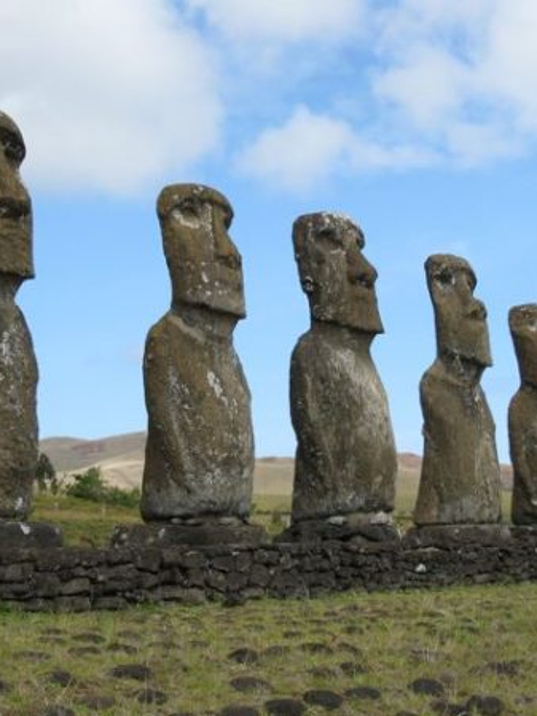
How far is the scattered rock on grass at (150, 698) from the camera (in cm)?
694.5
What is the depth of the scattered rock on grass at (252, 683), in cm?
737.9
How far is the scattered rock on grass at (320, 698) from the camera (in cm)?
707.0
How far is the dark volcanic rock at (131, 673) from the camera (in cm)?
748.0
